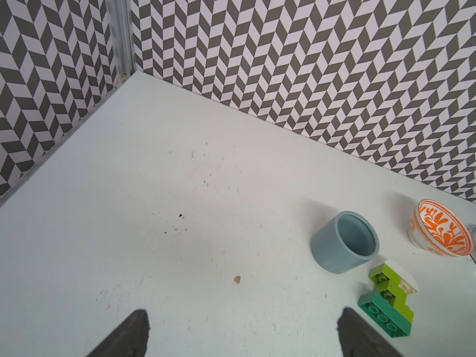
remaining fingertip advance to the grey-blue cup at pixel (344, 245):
18.6 cm
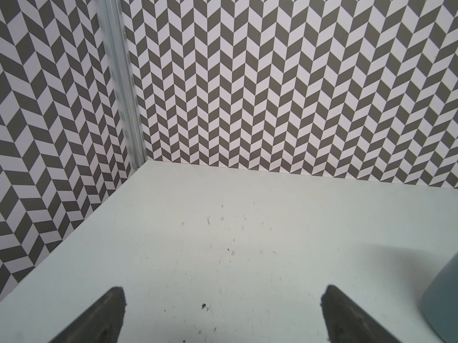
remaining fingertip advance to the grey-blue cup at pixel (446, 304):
5.2 cm
